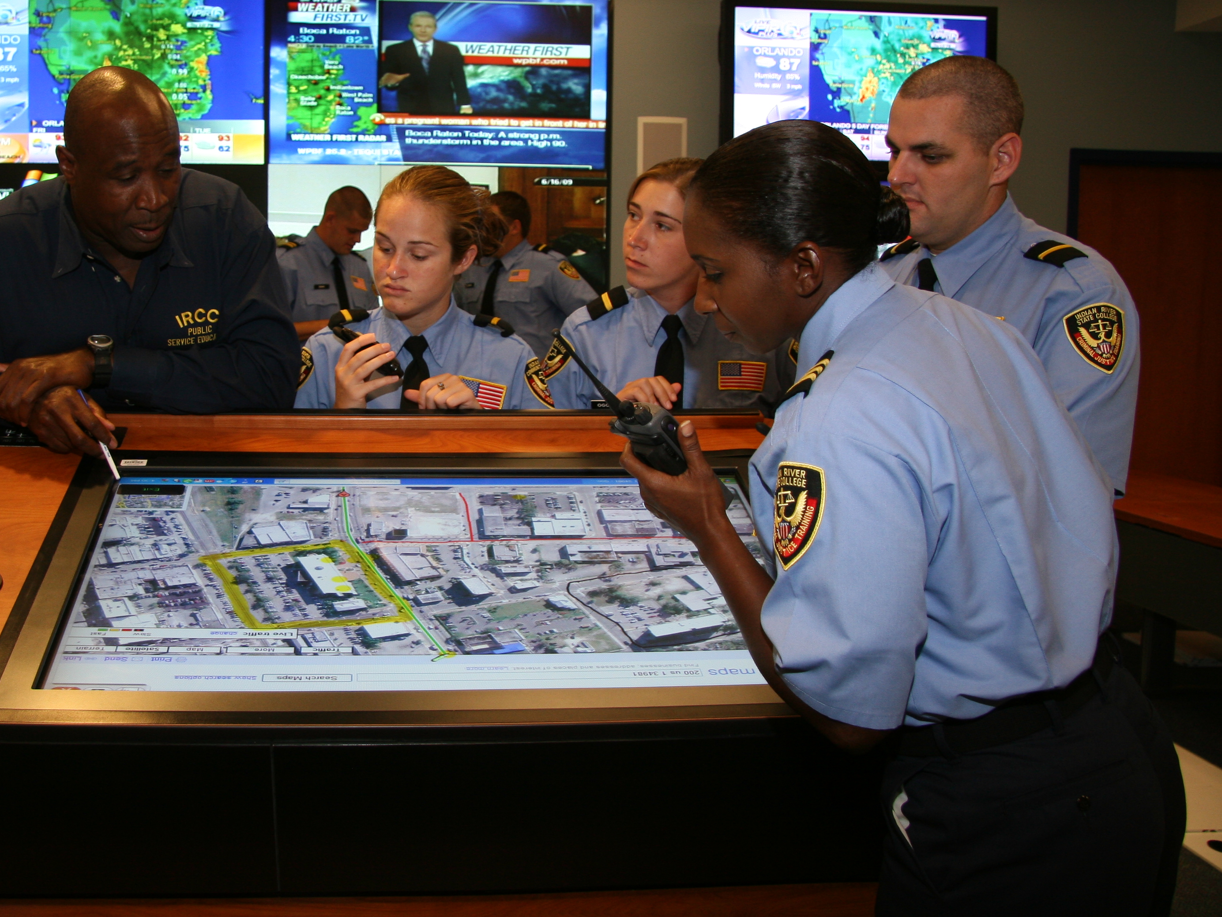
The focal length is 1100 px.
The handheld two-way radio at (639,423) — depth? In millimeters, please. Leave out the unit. 1289
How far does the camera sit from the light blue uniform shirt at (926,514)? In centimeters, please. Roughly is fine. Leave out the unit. 107
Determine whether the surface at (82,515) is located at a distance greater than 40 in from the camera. yes
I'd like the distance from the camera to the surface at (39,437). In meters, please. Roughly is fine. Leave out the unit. 1.76
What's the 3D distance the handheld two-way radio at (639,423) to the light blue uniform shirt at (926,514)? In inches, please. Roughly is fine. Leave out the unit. 13
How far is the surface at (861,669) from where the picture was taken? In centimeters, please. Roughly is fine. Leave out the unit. 107
